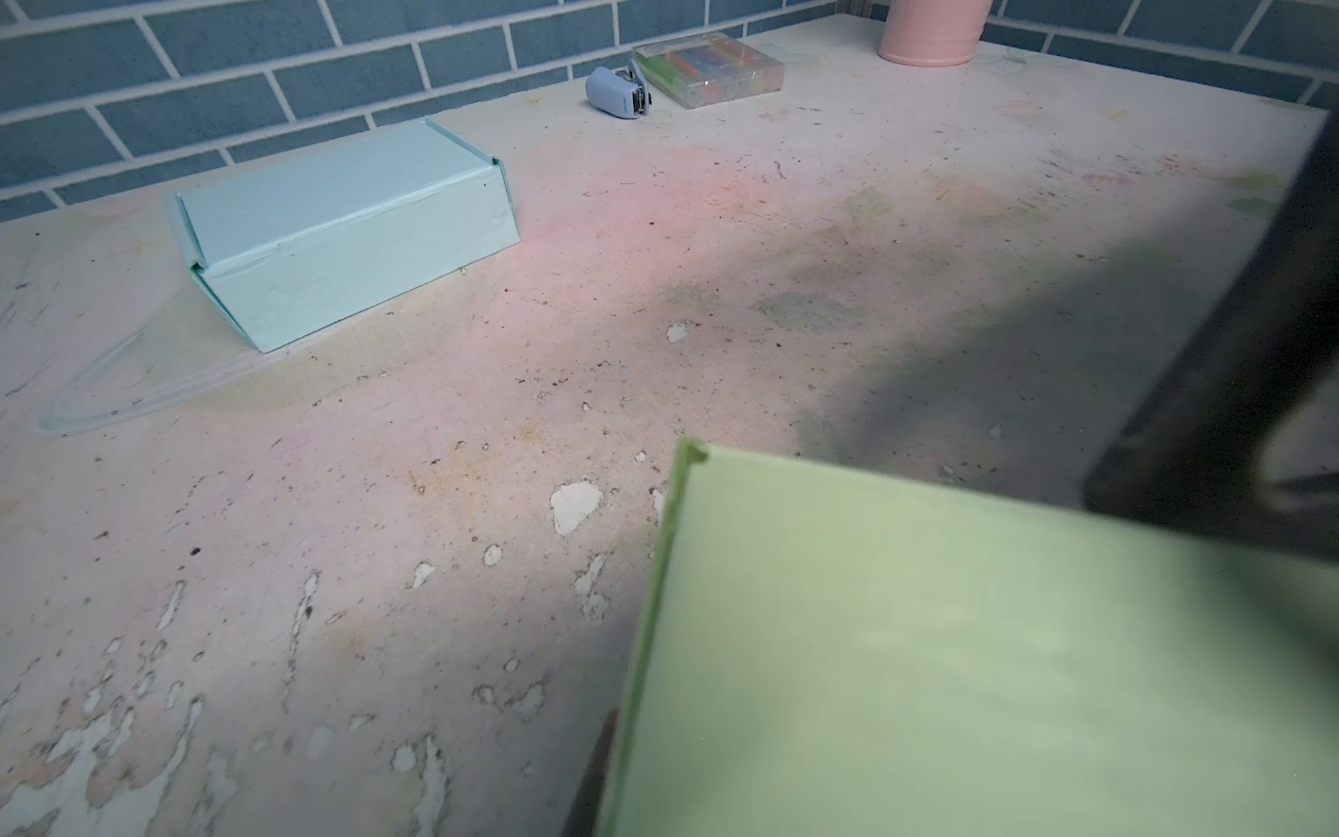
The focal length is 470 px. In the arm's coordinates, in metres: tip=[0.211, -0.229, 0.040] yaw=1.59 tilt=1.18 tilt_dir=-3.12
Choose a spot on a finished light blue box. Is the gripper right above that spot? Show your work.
Finished light blue box: pixel (314, 236)
Spot straight below the gripper: (649, 767)
Error right in the picture ≈ -0.159 m
Error up in the picture ≈ 0.202 m
Picture right, in the arm's axes = (cos(yaw), sin(yaw)) = (cos(1.59), sin(1.59)) = (-0.019, 1.000)
Picture up, in the arm's axes = (-sin(yaw), cos(yaw)) = (-1.000, -0.019)
Move = error right × picture right + error up × picture up = -0.159 × (-0.019, 1.000) + 0.202 × (-1.000, -0.019) = (-0.199, -0.163) m
Target = tip + move = (0.211, -0.229) + (-0.199, -0.163) = (0.012, -0.392) m
Distance to move = √((-0.199)² + (-0.163)²) = 0.257 m
Lined up (within 0.02 m)? 0.257 ≥ 0.02, so no
